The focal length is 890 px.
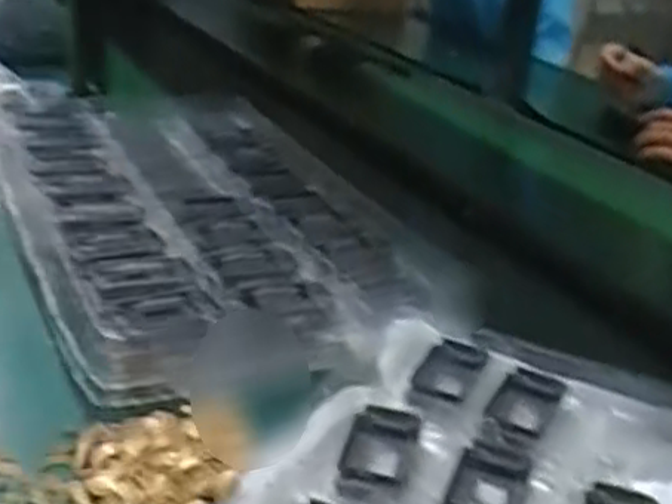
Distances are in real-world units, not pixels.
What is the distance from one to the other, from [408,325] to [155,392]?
0.172 meters

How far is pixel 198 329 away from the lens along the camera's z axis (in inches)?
23.90

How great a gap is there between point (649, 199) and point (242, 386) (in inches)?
29.93

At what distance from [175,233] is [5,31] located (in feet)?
2.741

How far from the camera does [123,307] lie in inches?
24.58

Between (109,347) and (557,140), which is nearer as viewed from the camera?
(109,347)

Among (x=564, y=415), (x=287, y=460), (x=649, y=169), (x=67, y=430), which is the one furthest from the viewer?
(x=649, y=169)

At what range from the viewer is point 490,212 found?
1.086m

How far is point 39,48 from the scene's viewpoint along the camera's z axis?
4.510 ft

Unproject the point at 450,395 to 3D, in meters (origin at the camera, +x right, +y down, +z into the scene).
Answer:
(0.066, 0.082, 0.514)

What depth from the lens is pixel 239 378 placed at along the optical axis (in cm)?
61.2

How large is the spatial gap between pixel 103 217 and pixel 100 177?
0.305 ft

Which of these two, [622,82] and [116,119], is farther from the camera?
[622,82]

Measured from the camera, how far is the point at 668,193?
1165 millimetres

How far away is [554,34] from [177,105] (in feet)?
3.285

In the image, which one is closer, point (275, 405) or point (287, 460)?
point (287, 460)

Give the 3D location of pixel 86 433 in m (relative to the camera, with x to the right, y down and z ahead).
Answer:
(-0.160, 0.117, 0.571)

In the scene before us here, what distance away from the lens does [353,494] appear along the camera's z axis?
437 mm

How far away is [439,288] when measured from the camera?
0.760 m

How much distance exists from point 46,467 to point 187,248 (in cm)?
22.8

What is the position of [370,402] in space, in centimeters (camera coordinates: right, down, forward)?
(1.9, 8.6, 51.0)

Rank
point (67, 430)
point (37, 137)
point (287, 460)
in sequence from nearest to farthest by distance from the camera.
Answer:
1. point (287, 460)
2. point (67, 430)
3. point (37, 137)

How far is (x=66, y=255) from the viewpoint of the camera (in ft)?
2.225
